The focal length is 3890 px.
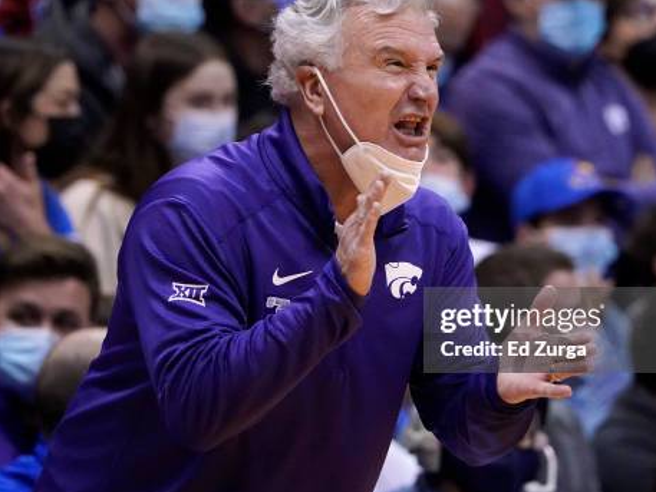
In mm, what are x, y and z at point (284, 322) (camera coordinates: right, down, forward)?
(-73, 129, 6603)

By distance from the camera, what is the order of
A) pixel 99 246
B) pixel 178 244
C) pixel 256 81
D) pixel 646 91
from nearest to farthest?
pixel 178 244
pixel 99 246
pixel 256 81
pixel 646 91

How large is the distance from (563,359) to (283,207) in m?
0.64

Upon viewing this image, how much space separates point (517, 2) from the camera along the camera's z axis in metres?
16.4

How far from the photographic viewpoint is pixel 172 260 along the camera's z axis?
7002 mm

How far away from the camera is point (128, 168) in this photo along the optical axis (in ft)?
41.9

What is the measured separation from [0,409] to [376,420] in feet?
10.2

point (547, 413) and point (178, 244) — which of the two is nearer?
point (178, 244)

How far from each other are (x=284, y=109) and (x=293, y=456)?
865mm

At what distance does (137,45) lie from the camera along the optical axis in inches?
563

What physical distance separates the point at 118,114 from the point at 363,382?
18.8ft

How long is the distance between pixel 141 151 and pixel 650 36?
517 cm

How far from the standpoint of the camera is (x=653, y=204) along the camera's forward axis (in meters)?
15.0

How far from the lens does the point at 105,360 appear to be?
7402 mm

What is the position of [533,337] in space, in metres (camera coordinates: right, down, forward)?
(0.38, 0.17, 7.26)

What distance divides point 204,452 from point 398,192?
1.95 feet

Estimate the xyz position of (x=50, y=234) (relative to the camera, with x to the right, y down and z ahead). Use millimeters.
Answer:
(-817, -34, 11472)

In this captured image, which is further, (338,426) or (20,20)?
(20,20)

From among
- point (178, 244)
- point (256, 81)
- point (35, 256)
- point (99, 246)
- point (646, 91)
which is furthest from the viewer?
point (646, 91)

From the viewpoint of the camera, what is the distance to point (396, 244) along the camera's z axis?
764cm

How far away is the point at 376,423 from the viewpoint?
24.5 feet

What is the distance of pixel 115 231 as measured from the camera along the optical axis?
41.1 feet
